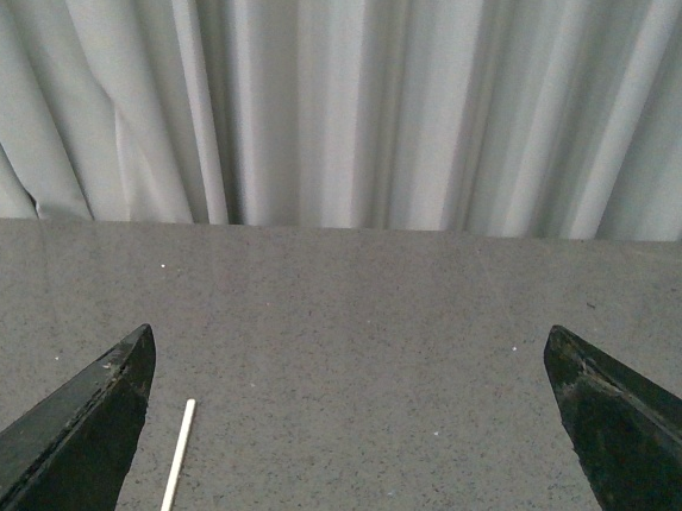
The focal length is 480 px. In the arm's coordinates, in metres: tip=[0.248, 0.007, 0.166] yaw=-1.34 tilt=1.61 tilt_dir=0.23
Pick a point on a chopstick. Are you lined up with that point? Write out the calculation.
Chopstick: pixel (179, 455)
Going straight down, the gripper lands: below the image
Offset right in the image ~ -0.112 m
Offset up in the image ~ 0.174 m
Image right, in the arm's axes = (cos(yaw), sin(yaw)) = (cos(-1.34), sin(-1.34)) = (0.229, -0.973)
Image up, in the arm's axes = (-sin(yaw), cos(yaw)) = (0.973, 0.229)
Move = offset right * image right + offset up * image up = -0.112 * (0.229, -0.973) + 0.174 * (0.973, 0.229) = (0.144, 0.149) m
Target = tip + move = (0.248, 0.007) + (0.144, 0.149) = (0.392, 0.156) m
Length of the move = sqrt(0.144**2 + 0.149**2) = 0.207 m
Lined up (within 0.02 m)? 0.207 >= 0.02, so no
